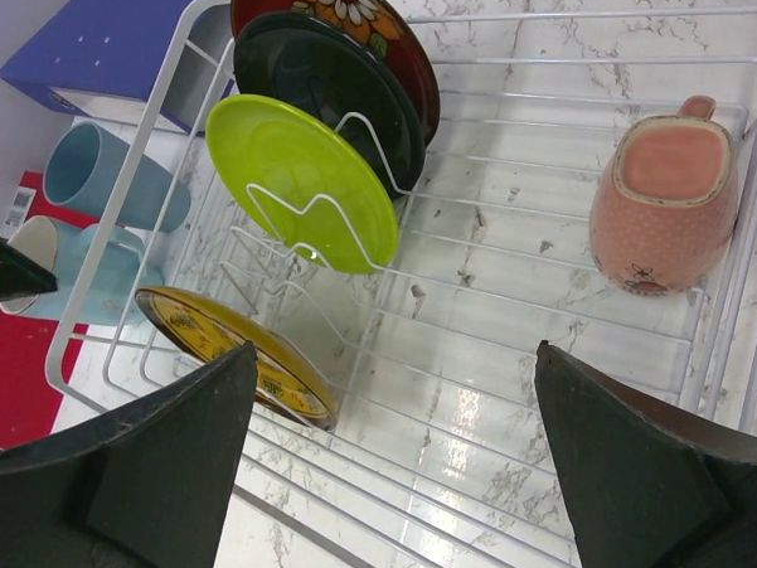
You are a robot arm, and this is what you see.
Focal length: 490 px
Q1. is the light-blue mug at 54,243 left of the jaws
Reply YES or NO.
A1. YES

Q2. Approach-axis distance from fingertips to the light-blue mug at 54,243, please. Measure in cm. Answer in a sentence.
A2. The axial distance from the jaws to the light-blue mug at 54,243 is 19.7 cm.

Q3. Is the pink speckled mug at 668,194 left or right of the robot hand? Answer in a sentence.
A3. In this image, the pink speckled mug at 668,194 sits on the gripper's right.

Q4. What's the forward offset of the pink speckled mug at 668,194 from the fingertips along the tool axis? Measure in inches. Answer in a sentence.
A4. The fingertips would draw even with the pink speckled mug at 668,194 after a forward move of 3.0 in.

